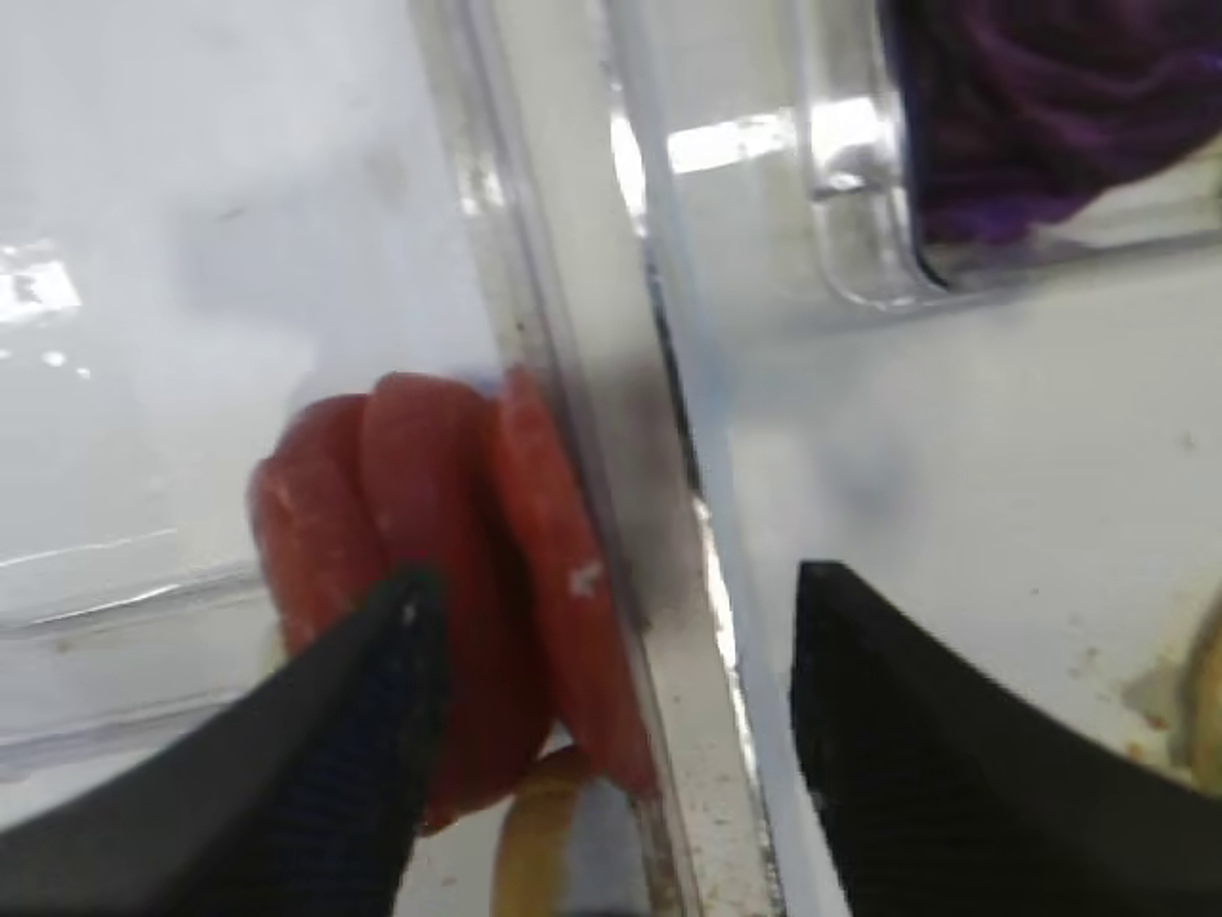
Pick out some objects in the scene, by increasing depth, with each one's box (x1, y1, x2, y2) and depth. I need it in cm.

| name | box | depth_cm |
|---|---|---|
| red sausage | [491, 369, 655, 795] | 14.7 |
| yellow potato | [491, 747, 592, 917] | 15.2 |
| red sausage | [248, 395, 390, 653] | 15.5 |
| red sausage | [361, 374, 554, 831] | 16.0 |
| red cabbage | [892, 0, 1222, 245] | 17.5 |
| clear plastic container | [790, 0, 1222, 309] | 18.7 |
| clear plastic container | [0, 0, 750, 913] | 20.2 |

